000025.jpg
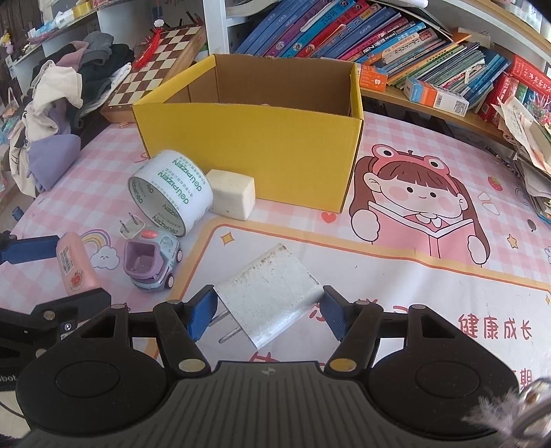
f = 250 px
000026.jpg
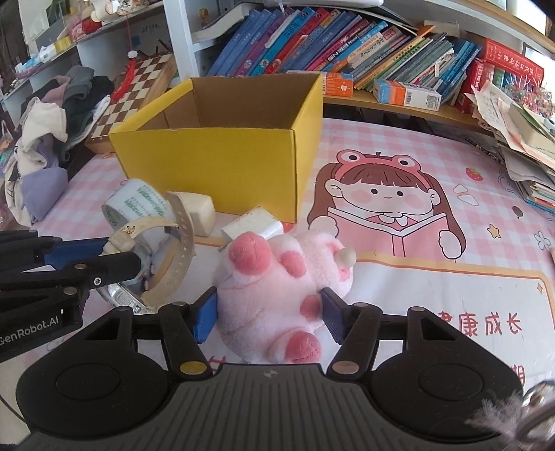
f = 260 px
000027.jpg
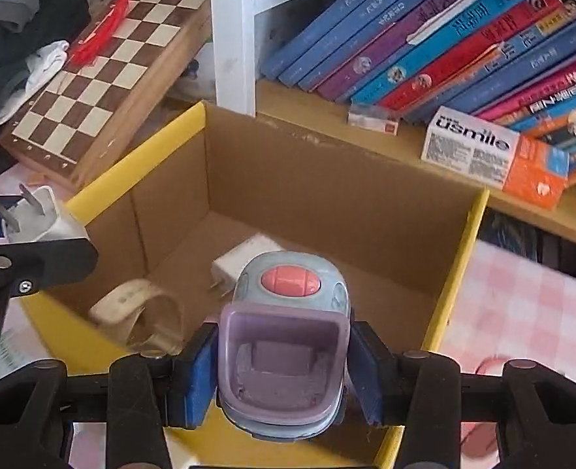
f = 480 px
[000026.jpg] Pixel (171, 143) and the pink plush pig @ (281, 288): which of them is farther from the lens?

pixel (171, 143)

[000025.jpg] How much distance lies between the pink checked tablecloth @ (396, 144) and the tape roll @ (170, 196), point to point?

approximately 0.364 meters

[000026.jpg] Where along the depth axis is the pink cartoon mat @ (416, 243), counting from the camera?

approximately 0.265 meters

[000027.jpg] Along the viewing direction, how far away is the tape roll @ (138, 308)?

approximately 0.273 meters

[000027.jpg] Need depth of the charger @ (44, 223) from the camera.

approximately 0.173 meters

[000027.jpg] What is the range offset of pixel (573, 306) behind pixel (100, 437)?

approximately 0.096 meters

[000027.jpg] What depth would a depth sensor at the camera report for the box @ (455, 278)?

approximately 0.258 meters

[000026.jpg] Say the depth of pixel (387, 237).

approximately 0.274 meters

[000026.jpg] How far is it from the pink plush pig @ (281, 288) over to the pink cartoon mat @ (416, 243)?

approximately 0.216 meters

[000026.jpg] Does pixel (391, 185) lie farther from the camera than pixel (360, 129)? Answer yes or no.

no

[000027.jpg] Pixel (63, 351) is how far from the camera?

approximately 0.285 meters

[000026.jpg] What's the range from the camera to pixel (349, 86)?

approximately 0.453 meters

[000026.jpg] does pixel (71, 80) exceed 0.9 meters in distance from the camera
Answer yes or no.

no

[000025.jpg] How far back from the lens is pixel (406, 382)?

approximately 0.046 meters

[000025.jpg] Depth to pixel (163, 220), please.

approximately 0.272 meters

